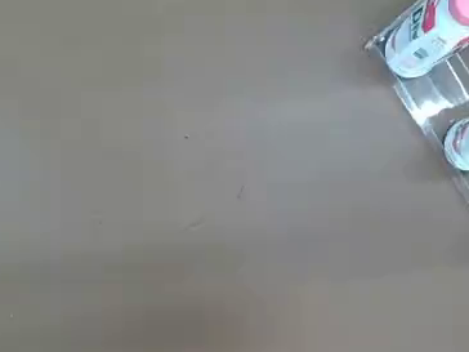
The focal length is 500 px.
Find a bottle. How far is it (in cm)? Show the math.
Position in the image: (445, 22)
Edges: (424, 0), (459, 48)
Apparent span = √((459 − 424)² + (48 − 0)²) = 59 px
True span ≈ 5.9 cm
Depth = focal length × true span ÷ apparent span = 500 × 5.9 ÷ 59 = 50.0 cm
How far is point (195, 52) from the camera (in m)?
0.622
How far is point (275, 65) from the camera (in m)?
0.624
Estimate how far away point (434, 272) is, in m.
0.660
